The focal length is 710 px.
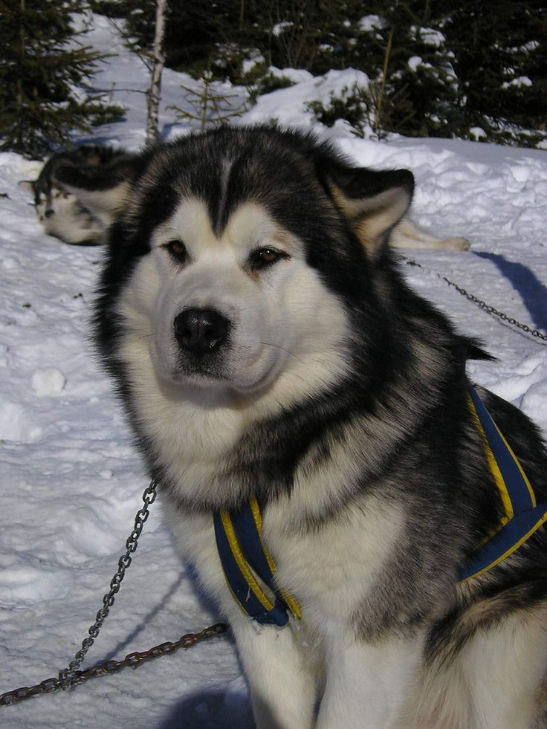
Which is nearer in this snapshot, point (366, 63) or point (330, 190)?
point (330, 190)

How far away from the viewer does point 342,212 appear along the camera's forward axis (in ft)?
6.59

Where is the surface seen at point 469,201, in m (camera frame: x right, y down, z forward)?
(2.48, -2.07, 8.95)

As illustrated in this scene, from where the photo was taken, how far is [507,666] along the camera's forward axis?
2025mm

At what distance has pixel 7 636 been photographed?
2750 mm

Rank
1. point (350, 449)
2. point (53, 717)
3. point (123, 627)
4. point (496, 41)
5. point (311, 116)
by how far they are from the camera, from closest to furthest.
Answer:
point (350, 449)
point (53, 717)
point (123, 627)
point (311, 116)
point (496, 41)

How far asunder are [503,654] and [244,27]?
18980mm

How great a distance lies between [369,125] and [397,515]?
11.1 metres

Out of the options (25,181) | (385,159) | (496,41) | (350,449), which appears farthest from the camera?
(496,41)

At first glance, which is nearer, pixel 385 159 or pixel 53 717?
pixel 53 717

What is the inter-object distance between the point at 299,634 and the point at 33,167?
7501 millimetres

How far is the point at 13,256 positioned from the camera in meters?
6.29

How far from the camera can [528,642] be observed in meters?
2.01

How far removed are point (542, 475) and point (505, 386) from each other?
2.17 meters

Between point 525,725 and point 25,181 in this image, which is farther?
point 25,181

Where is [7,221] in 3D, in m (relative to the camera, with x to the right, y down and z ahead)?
(-2.66, -1.43, 7.07)

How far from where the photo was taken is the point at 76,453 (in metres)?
4.03

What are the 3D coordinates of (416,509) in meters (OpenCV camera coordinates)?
(0.40, 0.41, 1.98)

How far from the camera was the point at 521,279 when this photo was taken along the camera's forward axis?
259 inches

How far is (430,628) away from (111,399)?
2981 mm

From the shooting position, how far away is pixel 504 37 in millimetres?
16328

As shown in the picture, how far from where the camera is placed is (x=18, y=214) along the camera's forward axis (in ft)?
23.8

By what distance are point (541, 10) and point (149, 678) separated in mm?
18355
